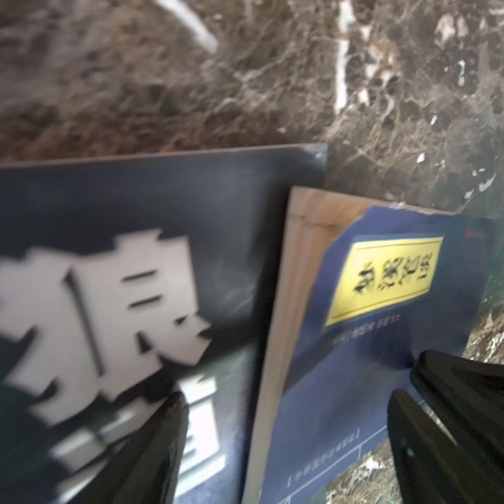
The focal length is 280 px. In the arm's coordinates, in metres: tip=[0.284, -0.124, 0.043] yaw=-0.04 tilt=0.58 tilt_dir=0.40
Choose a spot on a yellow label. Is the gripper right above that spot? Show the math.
Yellow label: at (387, 274)
Going straight down, the gripper lands at: (269, 389)
Offset right in the image: about 0.059 m
Offset up in the image: about 0.030 m
Image right, in the arm's axes = (cos(yaw), sin(yaw)) = (cos(-0.04), sin(-0.04)) = (0.999, -0.040)
Image up, in the arm's axes = (-sin(yaw), cos(yaw)) = (0.040, 0.999)
Move = offset right * image right + offset up * image up = 0.059 * (0.999, -0.040) + 0.030 * (0.040, 0.999) = (0.060, 0.028) m
Goal = tip + move = (0.284, -0.124) + (0.060, 0.028) = (0.344, -0.096) m
Distance to move = sqrt(0.060^2 + 0.028^2) = 0.066 m
Lined up (within 0.02 m)? 0.066 >= 0.02, so no
